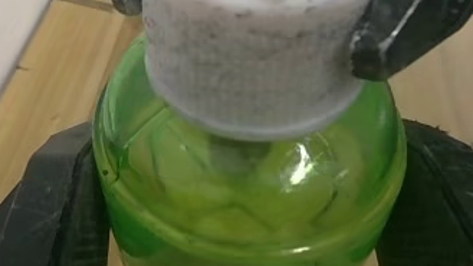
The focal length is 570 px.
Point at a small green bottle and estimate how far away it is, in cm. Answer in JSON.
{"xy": [243, 235], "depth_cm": 6.5}
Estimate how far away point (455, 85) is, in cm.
32.8
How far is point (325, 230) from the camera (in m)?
0.07
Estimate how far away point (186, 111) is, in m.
0.06
